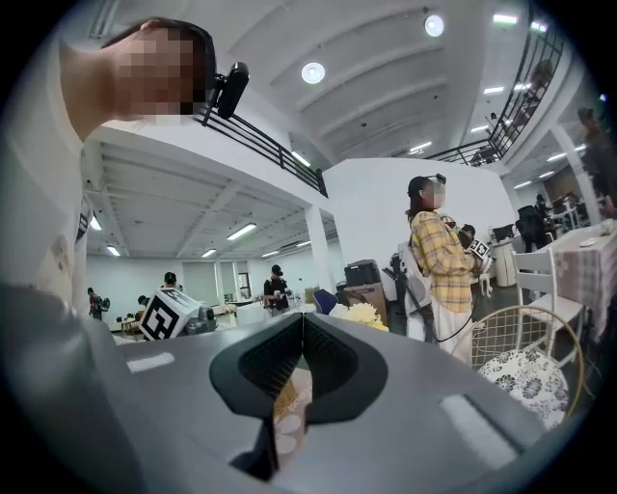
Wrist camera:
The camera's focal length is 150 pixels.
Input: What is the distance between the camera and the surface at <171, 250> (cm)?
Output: In this image, the depth of the surface at <171, 250> is roughly 405.6 cm.
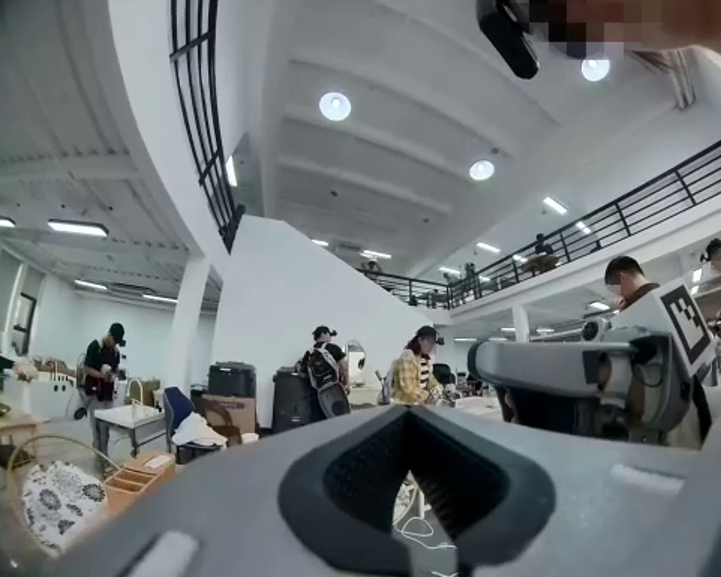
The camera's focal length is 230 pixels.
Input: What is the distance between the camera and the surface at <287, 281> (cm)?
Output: In this image, the depth of the surface at <287, 281> is roughly 389.5 cm.
